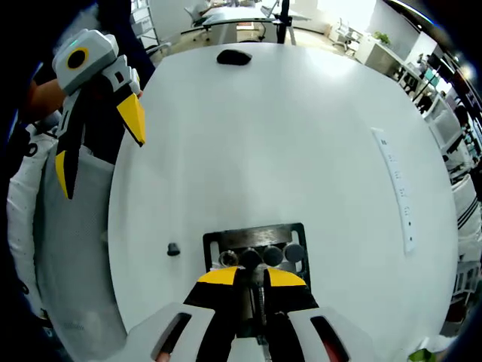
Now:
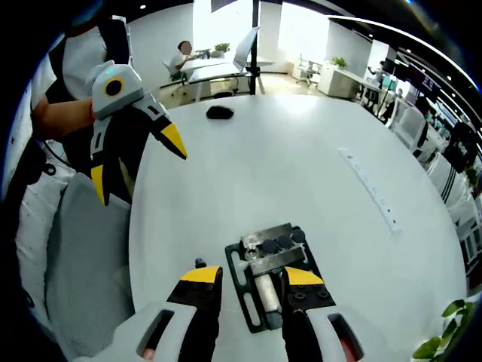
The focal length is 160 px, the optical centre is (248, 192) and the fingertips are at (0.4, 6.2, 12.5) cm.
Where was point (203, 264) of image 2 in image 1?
[177, 251]
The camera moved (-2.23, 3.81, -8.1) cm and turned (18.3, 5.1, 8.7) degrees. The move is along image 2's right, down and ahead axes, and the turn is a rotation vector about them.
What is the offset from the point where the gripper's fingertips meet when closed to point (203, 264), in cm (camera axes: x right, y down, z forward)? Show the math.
In image 1: (177, 251)
Lens distortion: significant, but it mostly cancels in the depth
Without the rotation = (177, 251) rotated by (-18.3, -5.1, -8.7) degrees = (158, 340)
Parallax in y = 340 - 264 = 76 px
Pixels from centre = 340 - 192 = 148 px
Depth = (focal length * move down - pixels from centre * move ahead) / parallax = (160 * 3.81 - 148 * (-8.1)) / 76 = (609.6 - (-1198.8)) / 76 = 1808.4 / 76 = 23.8 cm
Right of the camera: about -7.4 cm
Down from the camera: about 11.8 cm
From the fingertips = (right, down, depth) - fingertips = (-7.4, 11.8, 23.8) - (0.4, 6.2, 12.5) = (-7.8, 5.6, 11.3) cm
Would closing now pinch that exact spot? no
